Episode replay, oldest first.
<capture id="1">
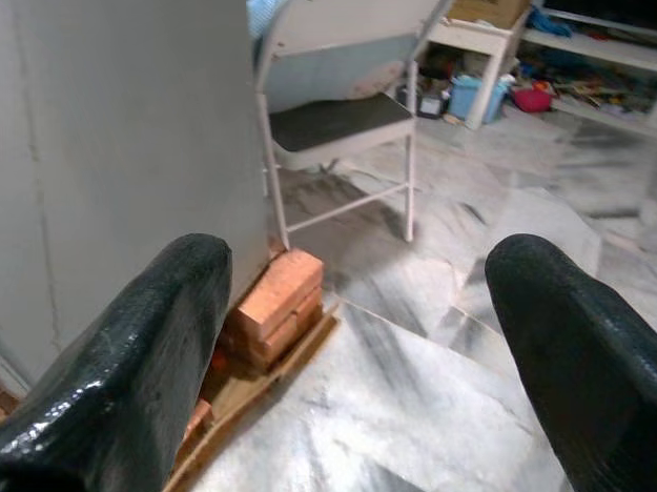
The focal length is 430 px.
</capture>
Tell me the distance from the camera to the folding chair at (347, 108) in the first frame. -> 99.5 cm.
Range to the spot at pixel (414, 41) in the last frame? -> I'd estimate 93.4 cm.
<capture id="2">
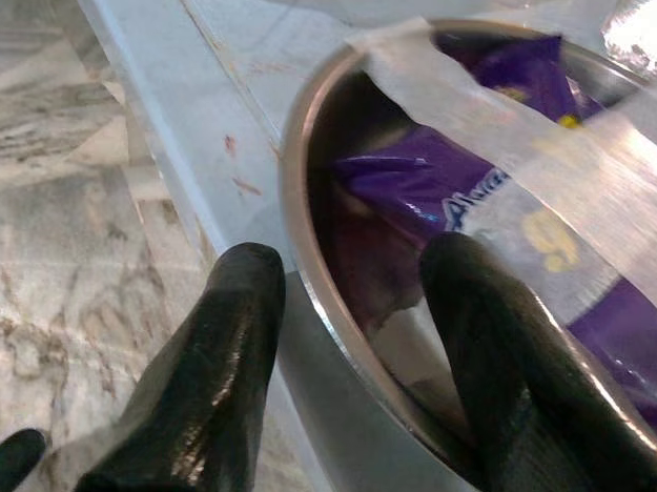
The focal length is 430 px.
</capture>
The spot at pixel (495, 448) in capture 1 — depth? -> The camera is 83.9 cm from the spot at pixel (495, 448) in capture 1.
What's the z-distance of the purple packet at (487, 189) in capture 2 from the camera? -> Roughly 11.6 cm.
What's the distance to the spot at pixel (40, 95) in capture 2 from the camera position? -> Maybe 104.4 cm.
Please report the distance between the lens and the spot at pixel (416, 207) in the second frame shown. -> It's about 12.1 cm away.
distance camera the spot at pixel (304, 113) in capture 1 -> Around 95.4 cm.
